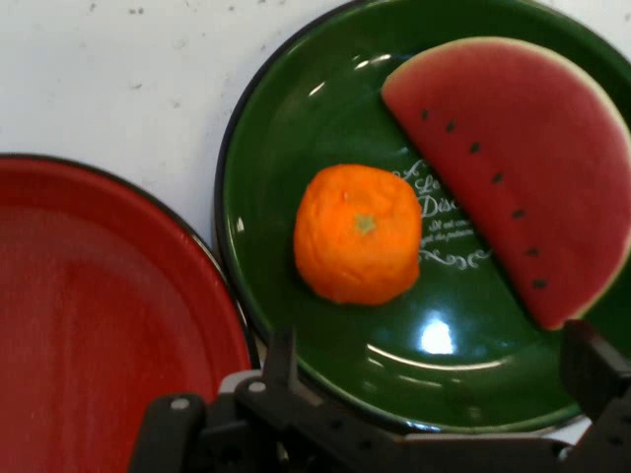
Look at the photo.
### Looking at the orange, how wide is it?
approximately 5.6 centimeters

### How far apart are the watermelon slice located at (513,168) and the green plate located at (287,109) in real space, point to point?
approximately 11.8 centimeters

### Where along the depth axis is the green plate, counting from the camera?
approximately 31.5 centimeters

